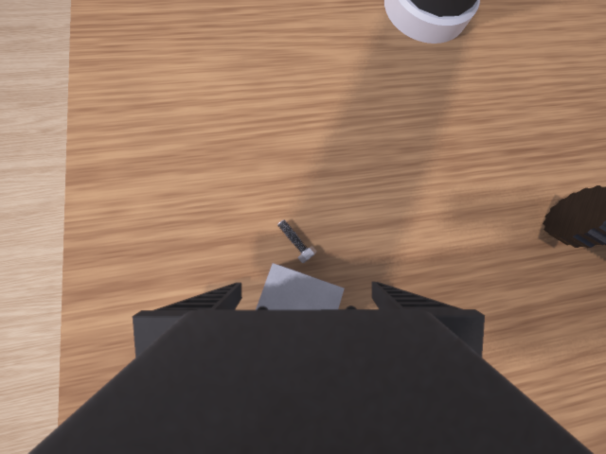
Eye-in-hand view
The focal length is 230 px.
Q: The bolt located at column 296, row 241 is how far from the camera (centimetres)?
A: 17.1 cm
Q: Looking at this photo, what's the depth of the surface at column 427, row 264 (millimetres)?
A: 185 mm
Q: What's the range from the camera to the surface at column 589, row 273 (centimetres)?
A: 19.5 cm
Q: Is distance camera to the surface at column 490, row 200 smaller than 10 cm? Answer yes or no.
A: no
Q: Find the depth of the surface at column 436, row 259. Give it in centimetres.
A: 18.6 cm
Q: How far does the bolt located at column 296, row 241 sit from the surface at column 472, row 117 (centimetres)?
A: 20.8 cm
